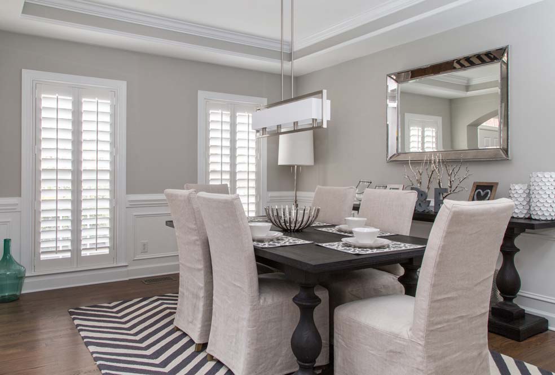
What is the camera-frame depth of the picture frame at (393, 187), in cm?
408.6
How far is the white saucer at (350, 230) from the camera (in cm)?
293.3
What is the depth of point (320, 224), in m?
3.374
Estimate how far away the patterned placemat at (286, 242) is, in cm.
243.9
